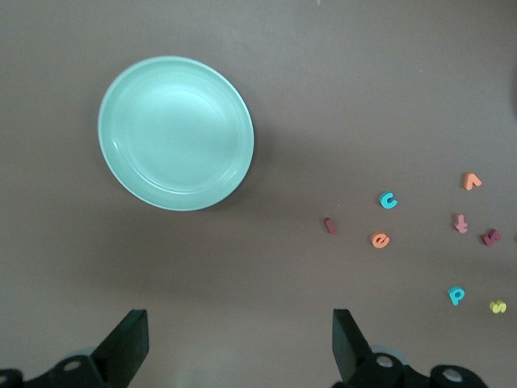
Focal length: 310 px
shift to point the jaws at the green plate located at (176,127): left by 4.0 inches, then up by 5.2 inches
the green plate located at (176,127) depth estimate: 16.4 inches
